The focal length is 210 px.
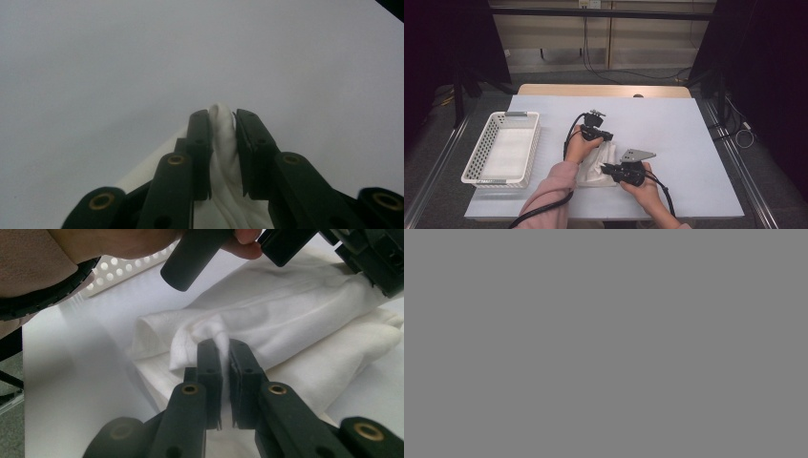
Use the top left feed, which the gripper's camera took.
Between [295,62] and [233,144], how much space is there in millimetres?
159

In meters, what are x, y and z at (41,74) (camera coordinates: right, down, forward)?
(-0.107, -0.026, 0.136)

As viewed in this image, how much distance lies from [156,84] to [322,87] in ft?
0.547

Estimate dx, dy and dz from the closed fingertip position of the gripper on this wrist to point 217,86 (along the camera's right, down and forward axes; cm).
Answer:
(0.3, -3.1, 6.0)

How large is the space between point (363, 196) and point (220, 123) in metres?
0.065

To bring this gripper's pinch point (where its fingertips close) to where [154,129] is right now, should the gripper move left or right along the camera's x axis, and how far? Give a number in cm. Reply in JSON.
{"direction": "left", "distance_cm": 4.3}

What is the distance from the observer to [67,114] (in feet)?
0.427

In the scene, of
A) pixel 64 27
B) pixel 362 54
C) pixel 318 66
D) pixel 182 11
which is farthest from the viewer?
pixel 362 54

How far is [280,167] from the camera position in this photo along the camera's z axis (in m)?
0.065

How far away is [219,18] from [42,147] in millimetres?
185

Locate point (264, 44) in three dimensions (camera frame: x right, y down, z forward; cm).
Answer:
(6.4, -7.2, 21.3)

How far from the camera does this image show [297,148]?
0.560 ft

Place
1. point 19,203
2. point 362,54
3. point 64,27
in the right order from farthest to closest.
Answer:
point 362,54, point 64,27, point 19,203

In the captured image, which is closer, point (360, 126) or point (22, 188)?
point (22, 188)

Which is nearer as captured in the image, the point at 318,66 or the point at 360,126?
the point at 360,126

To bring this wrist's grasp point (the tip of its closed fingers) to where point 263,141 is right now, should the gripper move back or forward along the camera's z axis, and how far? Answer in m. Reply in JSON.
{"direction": "back", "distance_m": 0.036}

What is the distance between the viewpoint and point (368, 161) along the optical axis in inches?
7.36

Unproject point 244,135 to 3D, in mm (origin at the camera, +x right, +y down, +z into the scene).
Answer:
(17, 8, 84)

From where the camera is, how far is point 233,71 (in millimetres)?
185

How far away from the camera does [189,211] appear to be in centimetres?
5.0

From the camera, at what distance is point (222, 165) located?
0.316 feet

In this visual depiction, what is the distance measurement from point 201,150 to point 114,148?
0.077 metres

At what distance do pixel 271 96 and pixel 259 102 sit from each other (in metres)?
0.016

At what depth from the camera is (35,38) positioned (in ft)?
0.478

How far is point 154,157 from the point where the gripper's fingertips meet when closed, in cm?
4.8

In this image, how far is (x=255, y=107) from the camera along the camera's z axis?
0.576ft

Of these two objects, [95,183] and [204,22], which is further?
[204,22]
